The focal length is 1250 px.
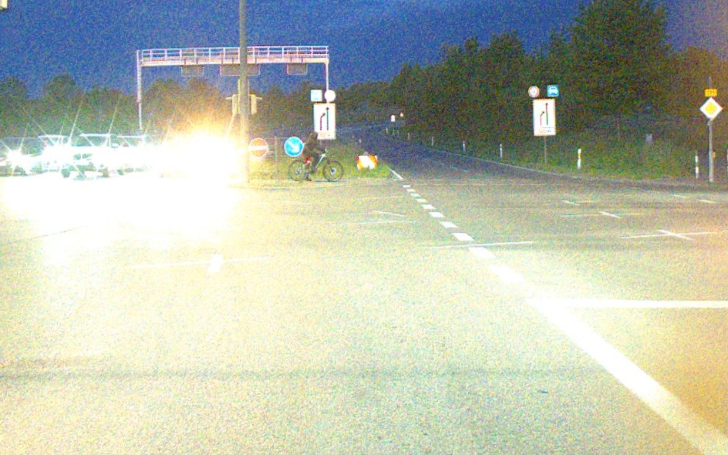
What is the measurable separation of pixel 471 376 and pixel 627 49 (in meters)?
61.3

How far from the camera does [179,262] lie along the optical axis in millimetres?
15882

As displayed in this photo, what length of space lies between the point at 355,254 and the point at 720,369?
352 inches

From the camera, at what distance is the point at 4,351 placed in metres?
9.19

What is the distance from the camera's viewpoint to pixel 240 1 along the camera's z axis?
4176cm

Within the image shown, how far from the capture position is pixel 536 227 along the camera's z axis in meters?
23.0

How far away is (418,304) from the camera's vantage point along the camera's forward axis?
11.9 meters

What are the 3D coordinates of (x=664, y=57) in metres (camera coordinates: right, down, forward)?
(16.70, -9.00, 68.66)

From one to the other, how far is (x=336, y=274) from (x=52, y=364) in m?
6.30

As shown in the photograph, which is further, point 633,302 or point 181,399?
point 633,302

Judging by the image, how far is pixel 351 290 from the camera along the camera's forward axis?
1305 centimetres

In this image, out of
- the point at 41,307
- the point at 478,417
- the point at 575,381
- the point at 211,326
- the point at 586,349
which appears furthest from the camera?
the point at 41,307

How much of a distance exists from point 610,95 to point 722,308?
59061 millimetres

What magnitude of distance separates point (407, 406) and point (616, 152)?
188 ft

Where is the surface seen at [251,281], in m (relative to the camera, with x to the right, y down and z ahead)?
(-1.24, 0.56, 13.80)

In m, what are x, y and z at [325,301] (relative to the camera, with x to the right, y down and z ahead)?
(-0.38, 0.67, 12.10)

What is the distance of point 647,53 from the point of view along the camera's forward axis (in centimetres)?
6876

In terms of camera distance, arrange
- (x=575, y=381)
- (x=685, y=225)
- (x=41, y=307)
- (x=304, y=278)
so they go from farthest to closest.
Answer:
(x=685, y=225) → (x=304, y=278) → (x=41, y=307) → (x=575, y=381)

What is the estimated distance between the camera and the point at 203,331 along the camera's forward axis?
10.3 meters

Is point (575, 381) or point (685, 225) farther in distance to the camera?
point (685, 225)

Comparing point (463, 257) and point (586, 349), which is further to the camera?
point (463, 257)

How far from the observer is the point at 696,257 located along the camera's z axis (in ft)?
55.9

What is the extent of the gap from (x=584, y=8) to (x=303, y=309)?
204 ft
